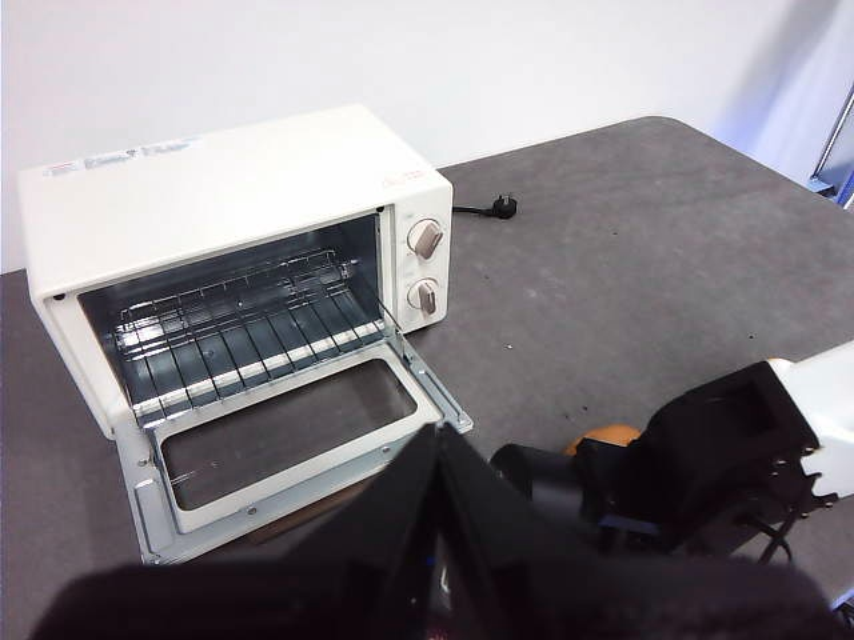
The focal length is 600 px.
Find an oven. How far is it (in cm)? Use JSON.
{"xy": [232, 280], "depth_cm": 69.9}
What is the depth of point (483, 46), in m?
0.929
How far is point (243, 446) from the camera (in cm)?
59.3
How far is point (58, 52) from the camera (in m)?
0.670
